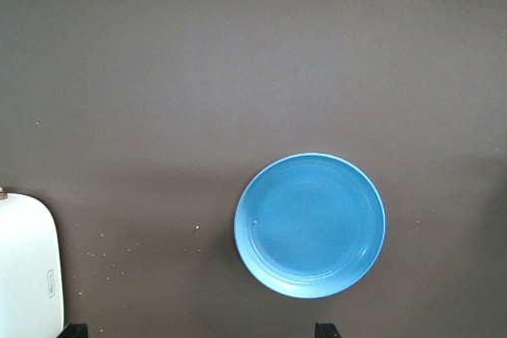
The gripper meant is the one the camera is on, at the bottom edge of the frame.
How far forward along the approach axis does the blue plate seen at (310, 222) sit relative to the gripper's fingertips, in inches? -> Approx. 14.1 in.
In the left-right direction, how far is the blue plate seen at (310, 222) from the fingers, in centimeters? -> About 12.3 cm to the right, I think.
